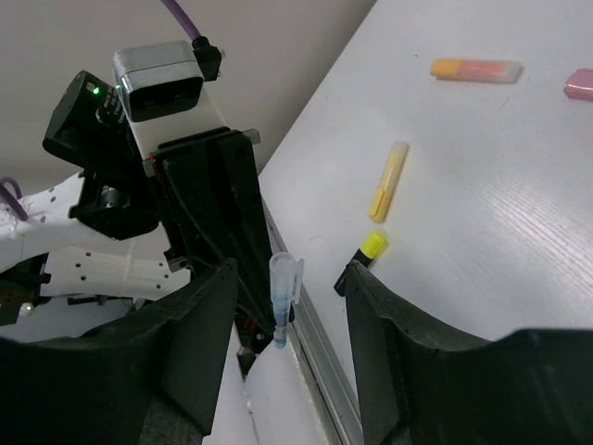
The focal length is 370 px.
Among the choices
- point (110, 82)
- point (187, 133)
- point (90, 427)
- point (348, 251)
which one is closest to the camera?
point (90, 427)

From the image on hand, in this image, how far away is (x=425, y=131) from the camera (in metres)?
0.496

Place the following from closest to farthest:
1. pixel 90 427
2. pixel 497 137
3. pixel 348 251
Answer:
pixel 90 427 → pixel 497 137 → pixel 348 251

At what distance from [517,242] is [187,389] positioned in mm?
373

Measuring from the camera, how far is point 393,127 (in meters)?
0.545

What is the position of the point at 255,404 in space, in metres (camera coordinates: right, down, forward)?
(-0.083, 0.310, 0.606)

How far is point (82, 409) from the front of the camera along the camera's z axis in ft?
0.175

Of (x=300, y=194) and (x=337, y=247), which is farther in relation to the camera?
(x=300, y=194)

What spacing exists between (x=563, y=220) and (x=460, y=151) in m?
0.145

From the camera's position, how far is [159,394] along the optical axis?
72mm

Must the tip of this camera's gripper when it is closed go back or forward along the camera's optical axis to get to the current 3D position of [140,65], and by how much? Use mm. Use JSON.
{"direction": "forward", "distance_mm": 34}

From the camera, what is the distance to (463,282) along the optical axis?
1.310 ft

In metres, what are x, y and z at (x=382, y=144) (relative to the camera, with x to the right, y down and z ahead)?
(0.118, -0.115, 0.553)

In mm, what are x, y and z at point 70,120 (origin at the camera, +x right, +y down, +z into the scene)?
(-156, -66, 240)

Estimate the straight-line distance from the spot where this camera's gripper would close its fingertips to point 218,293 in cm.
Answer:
3.9

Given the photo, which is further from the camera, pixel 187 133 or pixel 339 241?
pixel 339 241

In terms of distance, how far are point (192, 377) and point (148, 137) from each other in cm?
17.2

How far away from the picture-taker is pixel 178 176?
0.216 metres

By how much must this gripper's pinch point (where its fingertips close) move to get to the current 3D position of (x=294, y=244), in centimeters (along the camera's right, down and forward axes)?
(-1.3, 2.4, 50.1)

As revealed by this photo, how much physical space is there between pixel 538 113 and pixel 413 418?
0.425 meters

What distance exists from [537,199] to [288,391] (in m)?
0.425

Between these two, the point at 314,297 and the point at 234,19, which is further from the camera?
the point at 234,19

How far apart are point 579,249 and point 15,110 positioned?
0.817 m

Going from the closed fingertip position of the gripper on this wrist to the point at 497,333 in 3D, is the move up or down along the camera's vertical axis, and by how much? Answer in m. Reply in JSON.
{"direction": "down", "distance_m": 0.094}

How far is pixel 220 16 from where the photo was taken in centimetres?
63.8

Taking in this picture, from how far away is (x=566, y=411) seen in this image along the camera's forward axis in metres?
0.030

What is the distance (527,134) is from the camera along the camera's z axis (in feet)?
1.280
